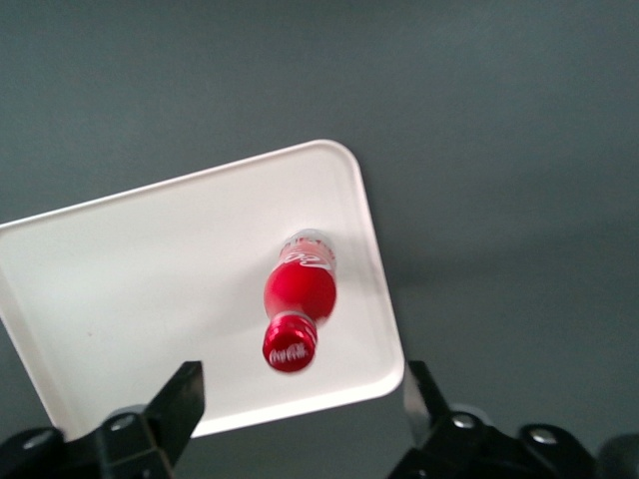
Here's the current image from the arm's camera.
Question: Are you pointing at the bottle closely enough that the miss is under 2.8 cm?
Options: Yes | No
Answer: Yes

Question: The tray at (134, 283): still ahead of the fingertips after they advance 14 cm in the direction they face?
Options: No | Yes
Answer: Yes

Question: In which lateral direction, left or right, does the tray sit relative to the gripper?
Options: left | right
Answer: left

